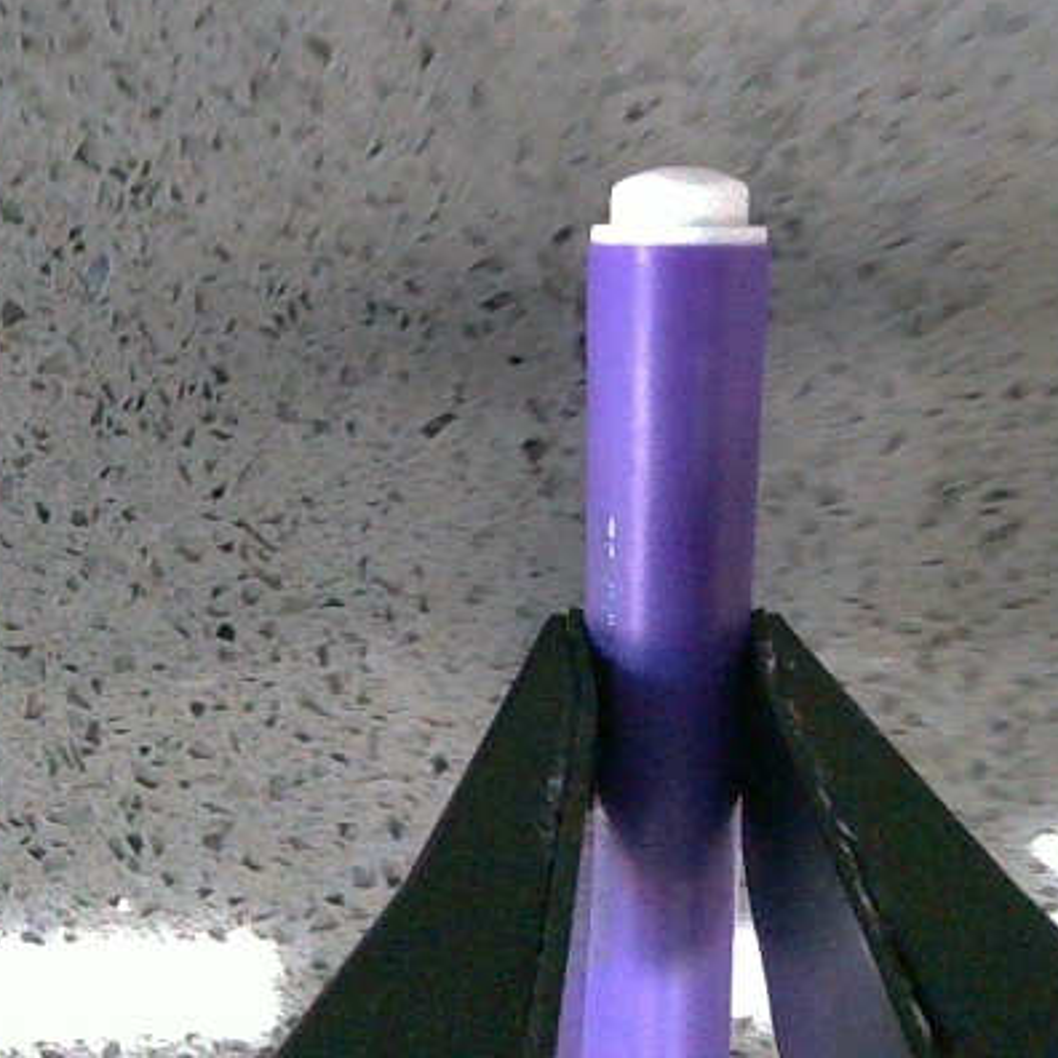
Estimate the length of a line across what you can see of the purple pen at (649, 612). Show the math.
Actual size ≈ 1.4 cm
Endpoints: (585, 612), (748, 614)
Apparent size = √((748 - 585)² + (614 - 612)²) = 163 px
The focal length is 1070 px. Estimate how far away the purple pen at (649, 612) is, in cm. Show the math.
Distance from the camera = focal length · actual size / apparent size = 1070 · 1.4 / 163 = 9.2 cm
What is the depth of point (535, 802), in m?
0.07
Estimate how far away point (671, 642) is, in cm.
9.0
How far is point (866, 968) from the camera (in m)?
0.06
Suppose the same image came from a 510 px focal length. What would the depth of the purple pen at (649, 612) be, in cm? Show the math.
Distance from the camera = focal length · actual size / apparent size = 510 · 1.4 / 163 = 4.4 cm
